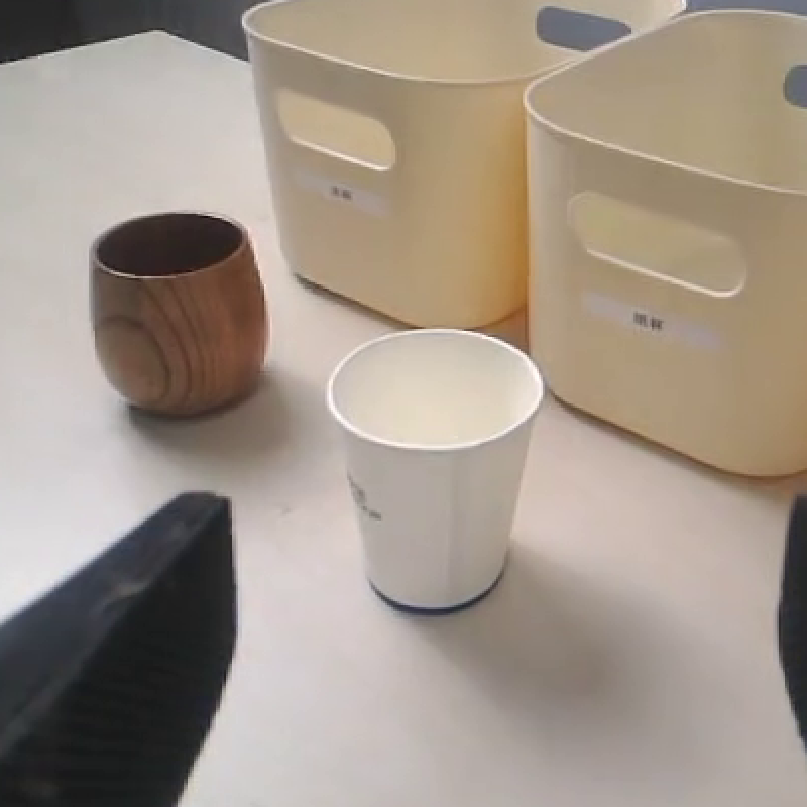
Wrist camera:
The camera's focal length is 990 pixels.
**Is the paper cup at (x=430, y=406) less wide than 85 millimetres?
Options: Yes | No**
Yes

**Which horizontal direction in the frame leads the paper cup at (x=430, y=406) to the wooden cup at (x=180, y=305)?
Options: left | right**
left

